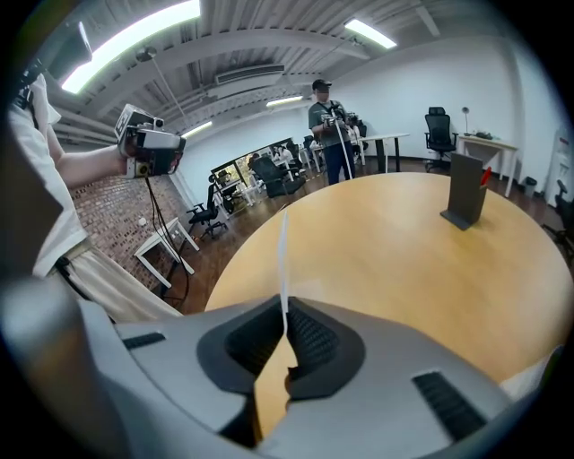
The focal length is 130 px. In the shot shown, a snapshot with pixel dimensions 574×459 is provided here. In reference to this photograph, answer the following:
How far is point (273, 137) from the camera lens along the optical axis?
4.802 meters

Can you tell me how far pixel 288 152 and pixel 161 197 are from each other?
3624 millimetres

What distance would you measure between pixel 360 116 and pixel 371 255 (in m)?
4.561

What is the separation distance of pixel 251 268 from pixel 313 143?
168.63 inches

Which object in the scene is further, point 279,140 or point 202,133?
point 279,140

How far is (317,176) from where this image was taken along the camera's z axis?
3749 millimetres

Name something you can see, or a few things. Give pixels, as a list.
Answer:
- card [282, 260]

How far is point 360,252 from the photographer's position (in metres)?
0.268

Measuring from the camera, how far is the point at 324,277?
0.255m

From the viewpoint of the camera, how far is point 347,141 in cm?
142.5

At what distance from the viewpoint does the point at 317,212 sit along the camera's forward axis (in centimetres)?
47.3

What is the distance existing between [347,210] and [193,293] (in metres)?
1.978

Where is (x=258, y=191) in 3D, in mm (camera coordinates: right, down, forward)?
(-957, -1318, 4696)

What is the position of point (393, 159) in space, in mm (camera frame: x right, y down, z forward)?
(2886, -1860, 2845)

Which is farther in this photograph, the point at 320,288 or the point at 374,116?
the point at 374,116

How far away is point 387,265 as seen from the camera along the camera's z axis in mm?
216

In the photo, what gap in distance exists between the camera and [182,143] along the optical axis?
0.599 ft
